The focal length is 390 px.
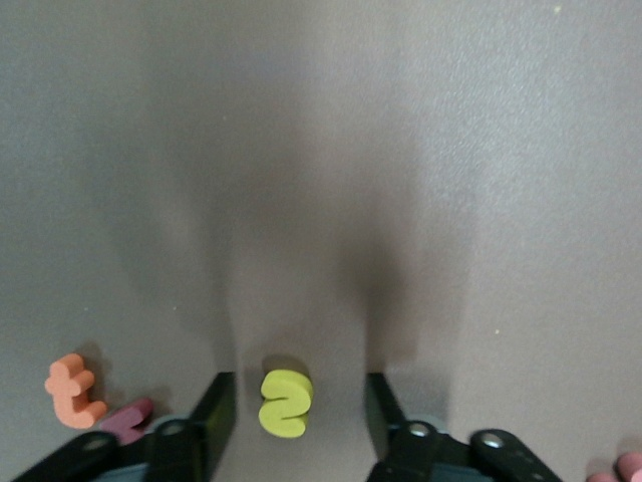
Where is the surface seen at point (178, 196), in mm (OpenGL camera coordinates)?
(-55, 18, -146)

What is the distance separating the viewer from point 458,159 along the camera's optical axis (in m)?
0.130

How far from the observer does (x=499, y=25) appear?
0.395 ft

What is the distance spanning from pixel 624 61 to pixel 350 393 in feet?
0.471

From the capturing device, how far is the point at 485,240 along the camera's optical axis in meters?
0.133

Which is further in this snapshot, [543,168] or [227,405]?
[227,405]

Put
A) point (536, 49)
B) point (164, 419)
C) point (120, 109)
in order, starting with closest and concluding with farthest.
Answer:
point (536, 49)
point (120, 109)
point (164, 419)

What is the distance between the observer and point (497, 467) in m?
0.095

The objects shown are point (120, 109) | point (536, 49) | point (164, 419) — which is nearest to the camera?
point (536, 49)

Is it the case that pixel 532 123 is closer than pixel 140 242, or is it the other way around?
pixel 532 123

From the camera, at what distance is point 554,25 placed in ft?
0.389

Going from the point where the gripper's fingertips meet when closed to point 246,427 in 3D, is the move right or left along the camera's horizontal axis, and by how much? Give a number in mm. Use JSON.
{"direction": "left", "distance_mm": 22}

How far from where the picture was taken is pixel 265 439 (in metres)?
0.161

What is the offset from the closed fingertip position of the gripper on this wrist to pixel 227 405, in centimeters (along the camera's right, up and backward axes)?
(-2.8, 0.0, 1.2)

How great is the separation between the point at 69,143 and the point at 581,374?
0.682ft

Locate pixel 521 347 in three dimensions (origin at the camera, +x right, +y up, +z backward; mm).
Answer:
(71, -37, -139)

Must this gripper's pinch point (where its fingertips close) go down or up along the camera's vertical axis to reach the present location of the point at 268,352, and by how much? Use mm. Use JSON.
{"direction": "up", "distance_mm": 20}

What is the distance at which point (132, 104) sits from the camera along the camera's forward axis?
141 millimetres

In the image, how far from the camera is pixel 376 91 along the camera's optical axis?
5.09 inches

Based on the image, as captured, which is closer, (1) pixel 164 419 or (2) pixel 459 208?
(2) pixel 459 208

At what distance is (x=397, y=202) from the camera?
13.5 centimetres

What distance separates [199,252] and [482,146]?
10.8 cm

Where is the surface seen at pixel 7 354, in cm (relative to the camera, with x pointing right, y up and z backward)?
(-14.0, -4.9, -17.1)

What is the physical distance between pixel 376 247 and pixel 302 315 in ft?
0.126

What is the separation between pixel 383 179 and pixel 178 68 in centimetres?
8.3

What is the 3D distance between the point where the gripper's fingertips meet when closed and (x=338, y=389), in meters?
0.021
